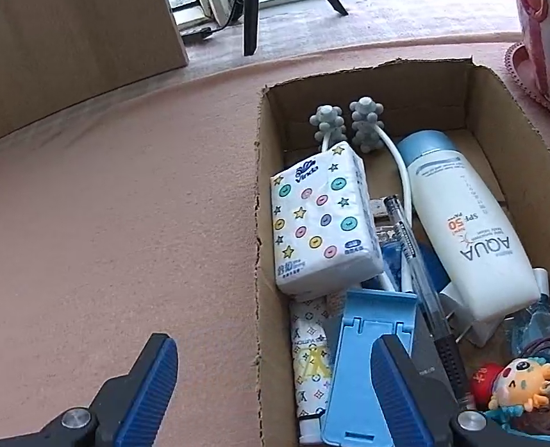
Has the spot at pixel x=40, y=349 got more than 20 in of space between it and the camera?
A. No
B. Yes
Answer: A. No
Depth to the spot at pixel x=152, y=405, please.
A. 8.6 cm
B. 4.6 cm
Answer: A. 8.6 cm
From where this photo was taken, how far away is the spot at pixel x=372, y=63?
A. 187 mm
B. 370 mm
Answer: B. 370 mm
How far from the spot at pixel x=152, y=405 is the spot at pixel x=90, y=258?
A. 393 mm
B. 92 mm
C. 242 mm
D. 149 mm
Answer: C. 242 mm
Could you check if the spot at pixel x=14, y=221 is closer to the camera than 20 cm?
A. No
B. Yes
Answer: A. No
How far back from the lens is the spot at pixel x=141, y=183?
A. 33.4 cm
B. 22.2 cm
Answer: A. 33.4 cm
